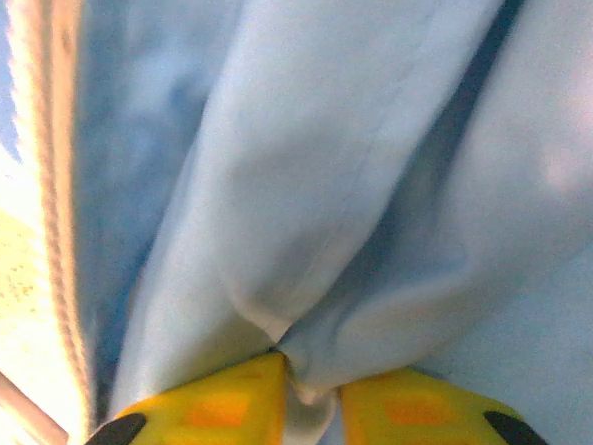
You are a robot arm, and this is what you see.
**quick q: pixel <437, 176> under 2 inches from the cam?**
No

**Quick check: how far is pixel <314, 284> from pixel <191, 370>, in inches?**
Approximately 1.2 inches

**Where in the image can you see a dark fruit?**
This image doesn't seem to have a dark fruit in it.

**Find the zipper strip. Give the pixel, then the depth in inches.**
<60, 183>, 3.3 inches

